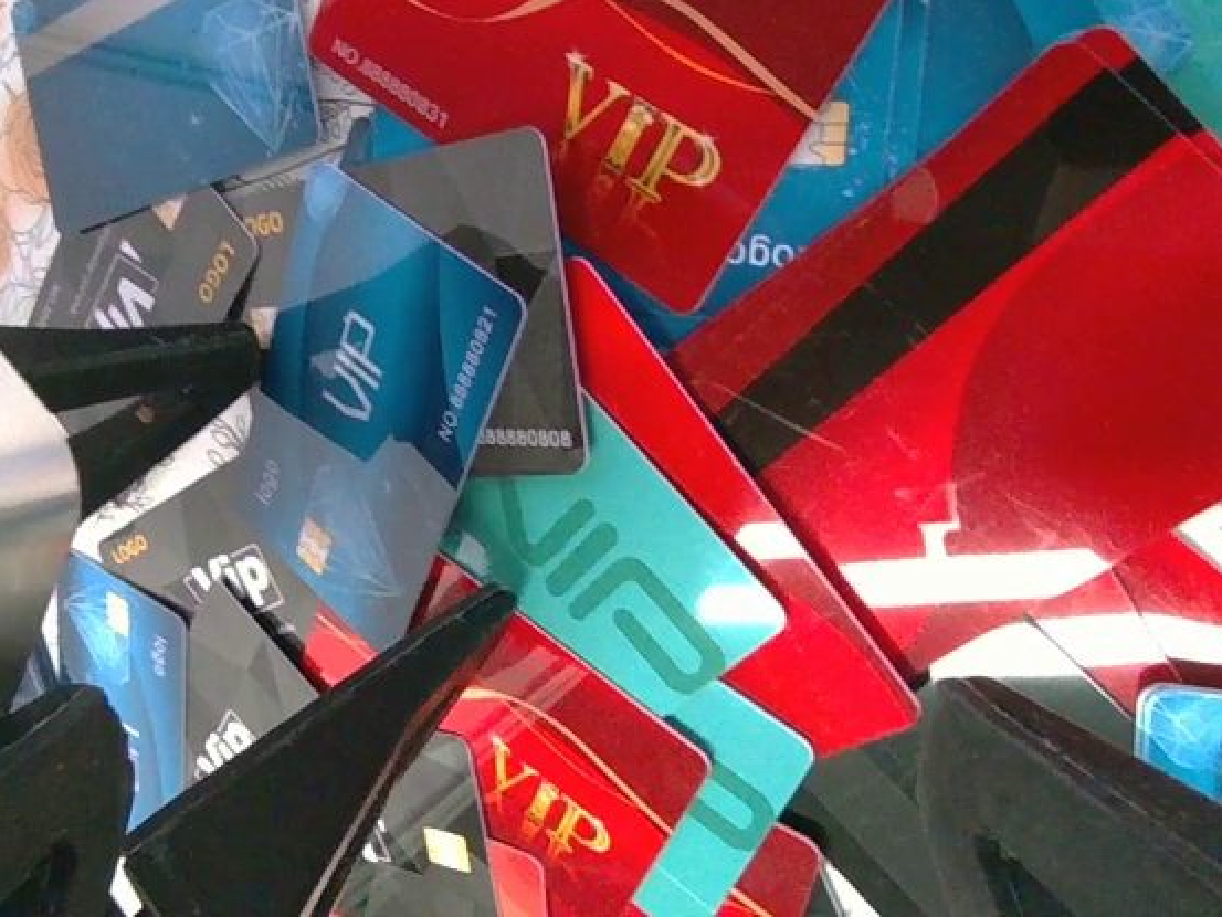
### Which is it in the photo: is the blue card located at <162, 49> to the left or to the right of the teal VIP card located at <591, 540>?
Left

### On the screen, to get to the blue card located at <162, 49>, which vertical direction does the teal VIP card located at <591, 540> need to take?
Up

### So the gripper opens to 7 cm. Is the teal VIP card located at <591, 540> narrow enough for it?
Yes

